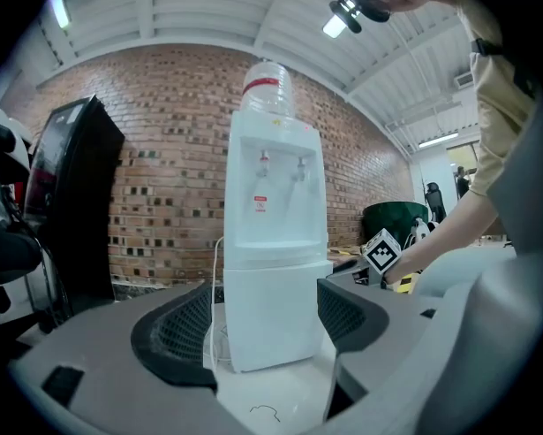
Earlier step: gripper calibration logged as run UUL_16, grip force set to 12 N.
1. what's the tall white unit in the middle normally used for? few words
dispensing drinking water
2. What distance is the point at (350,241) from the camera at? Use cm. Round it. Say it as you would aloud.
One hundred twenty-eight centimetres
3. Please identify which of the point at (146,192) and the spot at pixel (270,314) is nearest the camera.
The spot at pixel (270,314)
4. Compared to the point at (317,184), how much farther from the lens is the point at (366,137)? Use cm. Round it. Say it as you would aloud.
One hundred twenty-seven centimetres
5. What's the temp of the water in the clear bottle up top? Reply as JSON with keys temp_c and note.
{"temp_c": null, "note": "can't tell water temperature from a photo"}
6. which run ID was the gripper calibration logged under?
UUL_16
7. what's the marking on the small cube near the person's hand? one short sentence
It has a black and white square fiducial-style pattern on it.
